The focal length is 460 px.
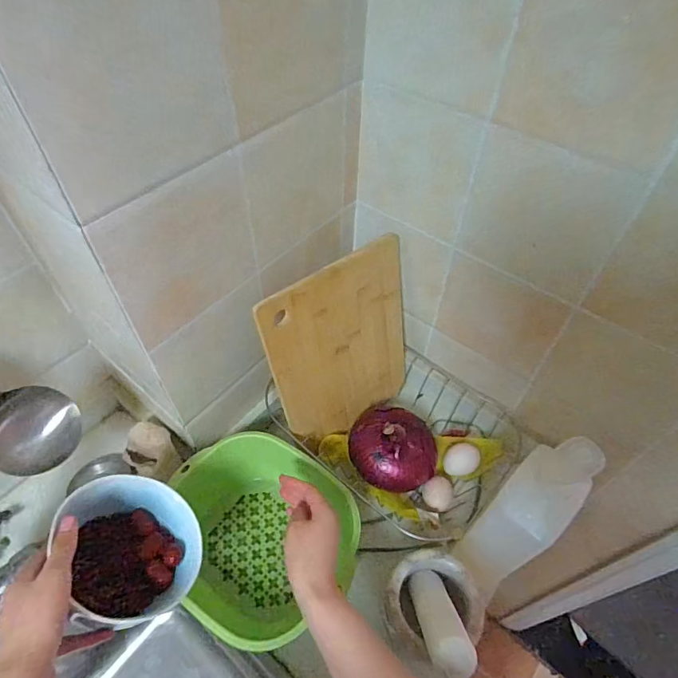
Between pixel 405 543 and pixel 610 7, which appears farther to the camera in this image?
pixel 405 543

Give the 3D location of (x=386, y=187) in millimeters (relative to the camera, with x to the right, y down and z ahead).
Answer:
(58, -184, 560)

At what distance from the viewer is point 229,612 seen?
543 millimetres

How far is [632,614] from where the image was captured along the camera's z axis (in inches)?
44.04

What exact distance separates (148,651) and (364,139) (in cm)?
78.2

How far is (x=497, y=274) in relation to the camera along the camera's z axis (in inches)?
21.11

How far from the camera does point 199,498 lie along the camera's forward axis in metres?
0.61

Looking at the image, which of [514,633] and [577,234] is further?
[514,633]

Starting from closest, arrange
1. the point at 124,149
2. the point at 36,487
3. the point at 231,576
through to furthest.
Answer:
the point at 124,149, the point at 231,576, the point at 36,487

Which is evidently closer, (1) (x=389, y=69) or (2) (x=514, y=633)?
(1) (x=389, y=69)

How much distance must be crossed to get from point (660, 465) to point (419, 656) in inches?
14.65

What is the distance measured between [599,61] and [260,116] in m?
0.27

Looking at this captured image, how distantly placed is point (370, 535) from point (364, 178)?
1.507 feet

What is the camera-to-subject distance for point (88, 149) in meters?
0.31

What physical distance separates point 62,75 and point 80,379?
0.48 metres

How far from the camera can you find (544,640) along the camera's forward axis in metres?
1.20

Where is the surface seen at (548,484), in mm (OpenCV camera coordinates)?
(187, 130, 410)

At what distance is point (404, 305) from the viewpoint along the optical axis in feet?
2.21

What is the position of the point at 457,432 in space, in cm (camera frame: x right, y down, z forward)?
(17.6, 13.9, 68.4)

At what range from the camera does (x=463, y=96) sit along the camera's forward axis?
0.43 metres

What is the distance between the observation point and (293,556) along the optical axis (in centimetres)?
41.7

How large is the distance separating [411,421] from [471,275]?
8.15 inches

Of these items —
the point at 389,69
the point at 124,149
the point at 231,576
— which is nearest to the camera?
the point at 124,149
